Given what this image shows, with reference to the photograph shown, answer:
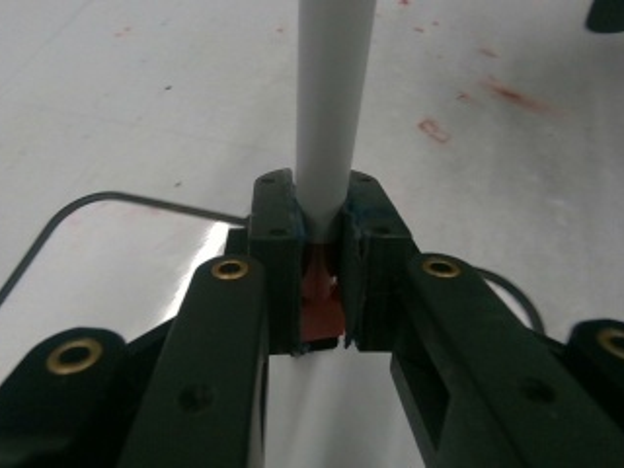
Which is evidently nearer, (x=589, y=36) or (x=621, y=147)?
(x=621, y=147)

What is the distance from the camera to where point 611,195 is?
163 mm

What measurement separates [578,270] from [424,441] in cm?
10.2

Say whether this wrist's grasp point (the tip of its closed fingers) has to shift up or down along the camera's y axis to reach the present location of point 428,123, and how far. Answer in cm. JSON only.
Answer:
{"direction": "up", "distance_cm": 4.2}

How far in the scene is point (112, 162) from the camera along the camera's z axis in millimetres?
163

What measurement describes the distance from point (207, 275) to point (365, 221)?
0.03 meters

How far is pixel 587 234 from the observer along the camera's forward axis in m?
0.15

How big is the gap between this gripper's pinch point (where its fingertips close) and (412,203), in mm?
62

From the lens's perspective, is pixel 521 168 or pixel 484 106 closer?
pixel 521 168

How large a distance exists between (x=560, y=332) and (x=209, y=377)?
118 millimetres

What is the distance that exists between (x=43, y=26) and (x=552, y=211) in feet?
0.85

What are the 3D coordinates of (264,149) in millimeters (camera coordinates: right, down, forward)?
(-19, -34, 170)

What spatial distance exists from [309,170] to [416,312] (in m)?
0.04

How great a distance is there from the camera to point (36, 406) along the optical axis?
4.8 centimetres

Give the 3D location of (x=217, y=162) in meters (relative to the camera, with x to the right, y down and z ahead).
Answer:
(-0.037, -0.028, 0.165)

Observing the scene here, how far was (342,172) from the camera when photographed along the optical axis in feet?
0.29

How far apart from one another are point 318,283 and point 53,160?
0.13m

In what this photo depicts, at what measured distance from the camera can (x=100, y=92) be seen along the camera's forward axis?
18.8cm

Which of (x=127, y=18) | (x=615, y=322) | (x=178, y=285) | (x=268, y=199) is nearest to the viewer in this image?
(x=615, y=322)

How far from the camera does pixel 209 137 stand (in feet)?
0.57

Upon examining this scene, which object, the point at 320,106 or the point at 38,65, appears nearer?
the point at 320,106

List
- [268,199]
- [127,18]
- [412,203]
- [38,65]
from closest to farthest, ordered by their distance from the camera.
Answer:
[268,199] < [412,203] < [38,65] < [127,18]

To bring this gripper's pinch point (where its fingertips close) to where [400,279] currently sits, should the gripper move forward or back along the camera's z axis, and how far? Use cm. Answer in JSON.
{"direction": "back", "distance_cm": 2.9}

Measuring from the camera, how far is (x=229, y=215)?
15.0cm

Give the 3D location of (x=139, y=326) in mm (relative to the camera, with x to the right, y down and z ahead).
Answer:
(-51, 27, 122)

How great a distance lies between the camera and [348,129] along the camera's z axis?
80mm

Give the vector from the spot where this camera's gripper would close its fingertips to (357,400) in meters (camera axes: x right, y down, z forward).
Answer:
(0.013, 0.049, 0.006)
